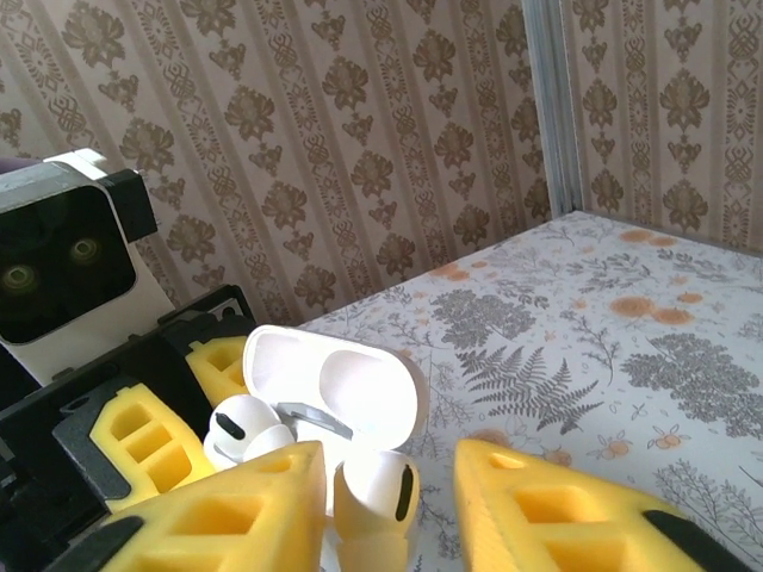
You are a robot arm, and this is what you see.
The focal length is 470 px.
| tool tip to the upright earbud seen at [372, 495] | 0.007 m |
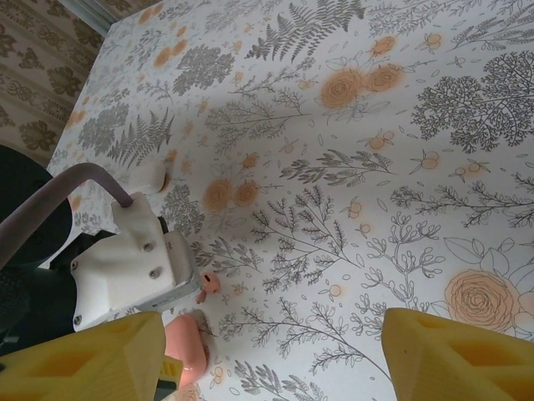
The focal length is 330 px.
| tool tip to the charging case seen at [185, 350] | 0.232 m |
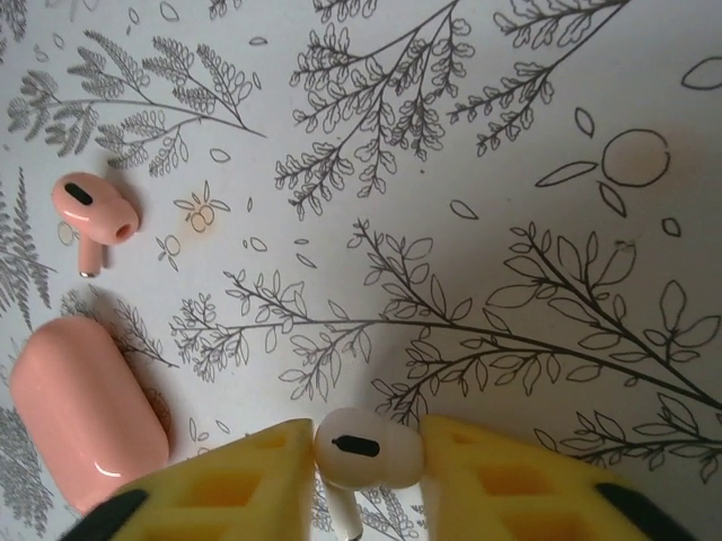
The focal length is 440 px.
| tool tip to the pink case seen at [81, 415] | 0.085 m |
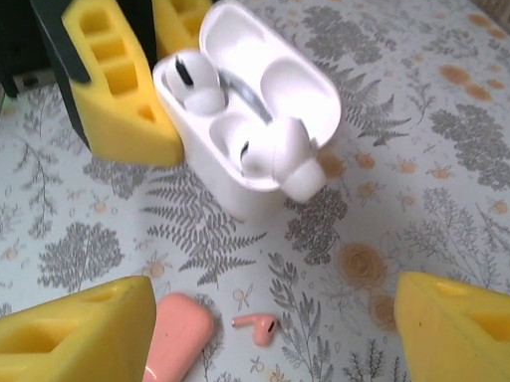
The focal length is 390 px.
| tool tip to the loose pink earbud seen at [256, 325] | 0.204 m |
